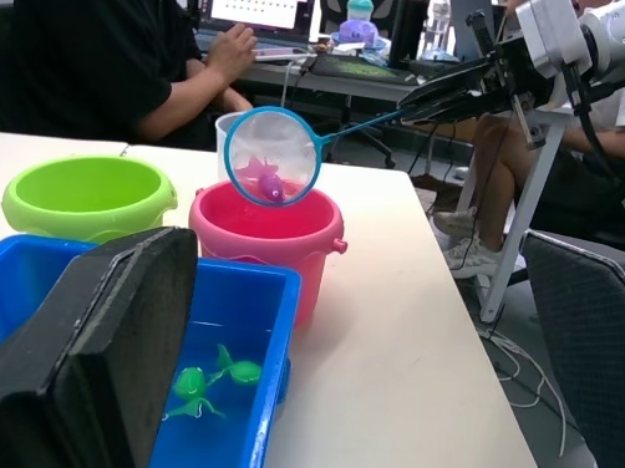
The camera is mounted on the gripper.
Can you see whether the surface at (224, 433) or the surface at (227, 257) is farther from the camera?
surface at (227, 257)
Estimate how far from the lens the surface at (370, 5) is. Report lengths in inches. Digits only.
54.8
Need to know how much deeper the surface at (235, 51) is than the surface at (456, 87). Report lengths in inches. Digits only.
23.9
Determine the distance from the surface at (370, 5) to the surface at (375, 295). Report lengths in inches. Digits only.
47.2
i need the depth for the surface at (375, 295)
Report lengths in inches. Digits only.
16.9
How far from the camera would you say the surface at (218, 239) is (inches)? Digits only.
12.6
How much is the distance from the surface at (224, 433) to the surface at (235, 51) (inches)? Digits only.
33.8
